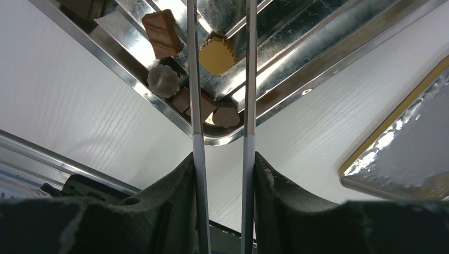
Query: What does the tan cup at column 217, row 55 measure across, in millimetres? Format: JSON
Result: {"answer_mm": 28}
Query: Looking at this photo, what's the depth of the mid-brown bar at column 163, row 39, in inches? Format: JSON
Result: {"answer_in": 7.1}
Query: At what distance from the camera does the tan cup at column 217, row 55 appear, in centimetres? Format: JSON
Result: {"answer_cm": 18.7}
